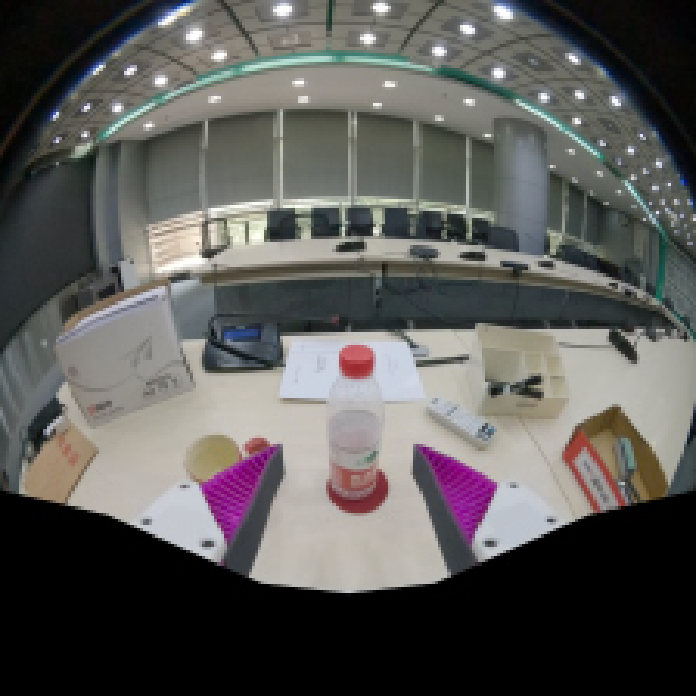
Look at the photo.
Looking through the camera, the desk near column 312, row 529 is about 295 mm away.
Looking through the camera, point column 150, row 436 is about 401 mm away.
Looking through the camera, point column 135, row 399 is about 443 mm away.
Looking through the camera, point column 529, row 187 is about 2970 mm away.
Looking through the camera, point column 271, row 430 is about 450 mm away.
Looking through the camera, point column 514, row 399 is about 446 mm away.
